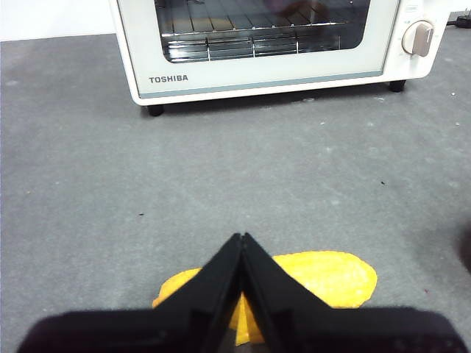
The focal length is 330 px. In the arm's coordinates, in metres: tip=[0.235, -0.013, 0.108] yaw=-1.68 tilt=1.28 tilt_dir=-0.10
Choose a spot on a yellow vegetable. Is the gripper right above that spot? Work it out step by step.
Yellow vegetable: at (341, 279)
Going straight down, the gripper lands: below the picture
Offset right in the picture ≈ 0.055 m
Offset up in the picture ≈ 0.039 m
Picture right, in the arm's axes = (cos(yaw), sin(yaw)) = (cos(-1.68), sin(-1.68)) = (-0.109, -0.994)
Picture up, in the arm's axes = (-sin(yaw), cos(yaw)) = (0.994, -0.109)
Move = offset right * picture right + offset up * picture up = 0.055 * (-0.109, -0.994) + 0.039 * (0.994, -0.109) = (0.033, -0.059) m
Target = tip + move = (0.235, -0.013) + (0.033, -0.059) = (0.268, -0.072) m
Distance to move = sqrt(0.033^2 + (-0.059)^2) = 0.068 m
Lined up (within 0.02 m)? 0.068 >= 0.02, so no
